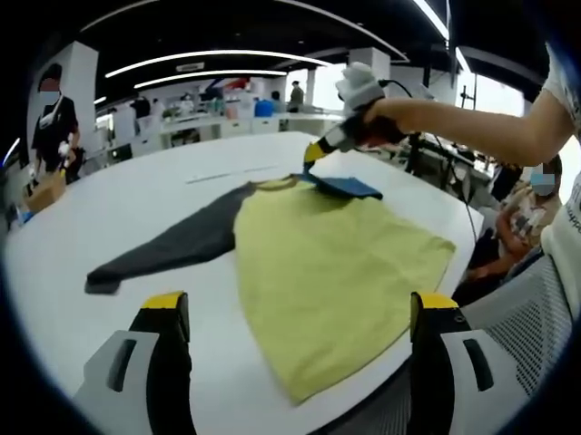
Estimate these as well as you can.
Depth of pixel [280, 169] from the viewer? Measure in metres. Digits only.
0.576
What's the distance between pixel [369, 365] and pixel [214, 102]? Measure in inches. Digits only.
229.6
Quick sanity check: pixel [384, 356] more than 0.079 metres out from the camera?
Yes
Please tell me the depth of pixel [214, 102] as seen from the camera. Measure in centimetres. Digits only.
434.2
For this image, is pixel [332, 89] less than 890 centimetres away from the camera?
Yes
